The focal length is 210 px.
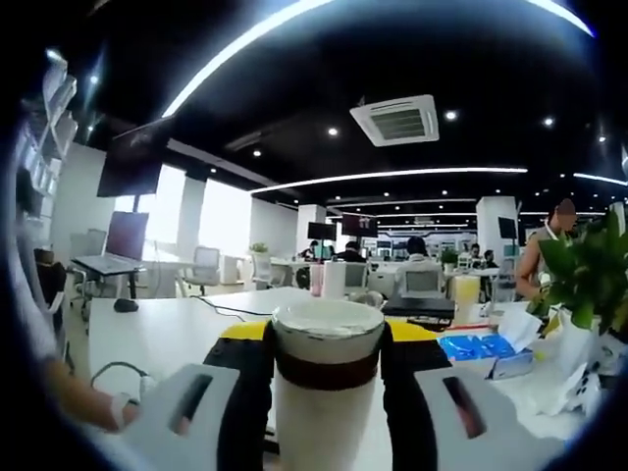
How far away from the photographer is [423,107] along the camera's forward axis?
6.117 feet

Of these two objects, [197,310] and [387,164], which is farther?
[387,164]

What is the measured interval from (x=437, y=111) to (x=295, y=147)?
8.505ft

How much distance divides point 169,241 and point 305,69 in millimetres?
4093

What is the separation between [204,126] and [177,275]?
258.3cm

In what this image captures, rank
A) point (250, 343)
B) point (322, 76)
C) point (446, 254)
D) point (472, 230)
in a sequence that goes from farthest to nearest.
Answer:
point (472, 230), point (446, 254), point (322, 76), point (250, 343)

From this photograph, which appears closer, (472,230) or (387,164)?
(387,164)

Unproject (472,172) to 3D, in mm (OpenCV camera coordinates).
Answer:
(3336, -1285, 3694)

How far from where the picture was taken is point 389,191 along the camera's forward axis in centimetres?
554.0

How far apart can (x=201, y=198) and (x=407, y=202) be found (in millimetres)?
5381

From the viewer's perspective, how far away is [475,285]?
56.7cm

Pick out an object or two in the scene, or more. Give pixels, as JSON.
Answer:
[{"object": "lid", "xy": [328, 315]}]

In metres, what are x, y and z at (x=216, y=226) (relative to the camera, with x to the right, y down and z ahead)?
(-2.730, -0.071, 4.715)

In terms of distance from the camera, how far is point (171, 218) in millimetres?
3581

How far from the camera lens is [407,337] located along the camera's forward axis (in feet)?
0.271

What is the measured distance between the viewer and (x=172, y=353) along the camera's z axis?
0.294 metres

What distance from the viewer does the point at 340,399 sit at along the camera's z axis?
78 millimetres

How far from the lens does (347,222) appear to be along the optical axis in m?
3.317
